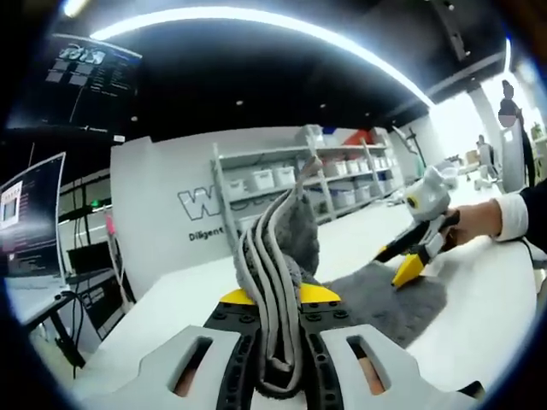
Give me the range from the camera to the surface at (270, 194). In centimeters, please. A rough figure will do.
approx. 310 cm
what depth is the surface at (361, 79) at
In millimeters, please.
approx. 2522 mm
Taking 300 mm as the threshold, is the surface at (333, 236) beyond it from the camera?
yes
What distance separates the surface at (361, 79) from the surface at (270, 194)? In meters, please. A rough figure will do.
approx. 2.81 m
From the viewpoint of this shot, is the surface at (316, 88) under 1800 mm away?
no
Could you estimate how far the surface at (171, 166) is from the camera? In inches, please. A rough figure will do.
approx. 97 in
